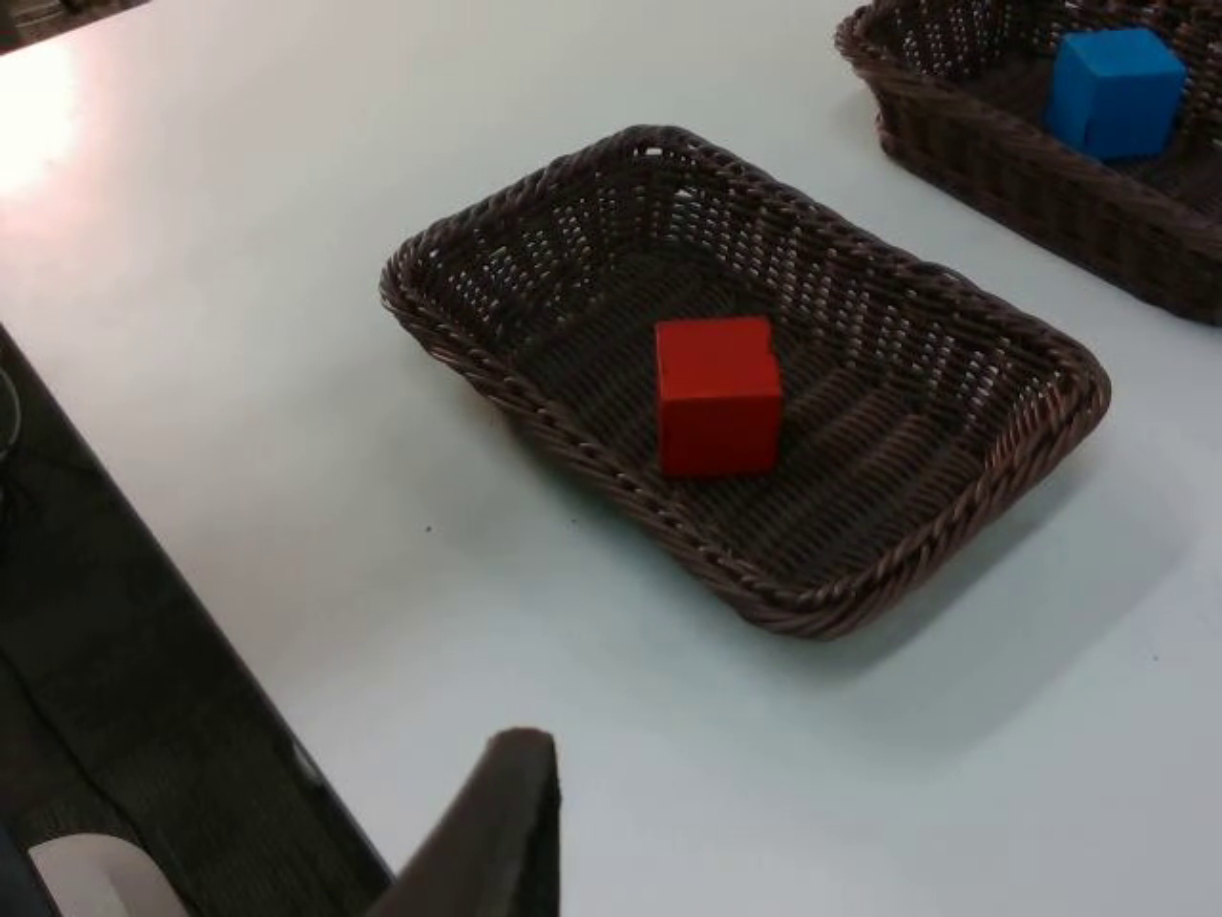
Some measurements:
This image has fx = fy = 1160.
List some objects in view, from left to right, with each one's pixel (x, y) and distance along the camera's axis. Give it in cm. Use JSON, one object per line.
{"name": "red cube", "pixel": [718, 381], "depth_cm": 48.0}
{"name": "brown wicker basket", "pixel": [923, 404], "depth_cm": 52.8}
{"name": "brown wicker basket", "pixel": [959, 86], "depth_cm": 70.6}
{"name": "blue cube", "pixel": [1116, 94], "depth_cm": 61.0}

